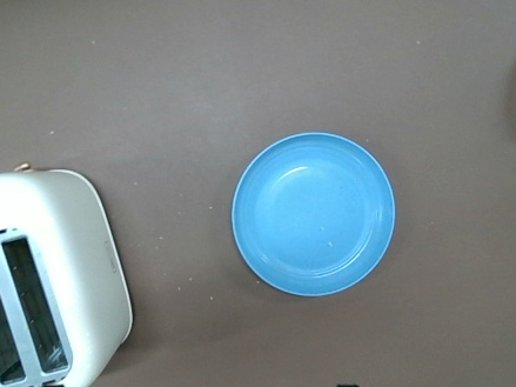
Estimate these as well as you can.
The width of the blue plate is 19.9 centimeters.
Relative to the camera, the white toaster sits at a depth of 43.5 centimeters.
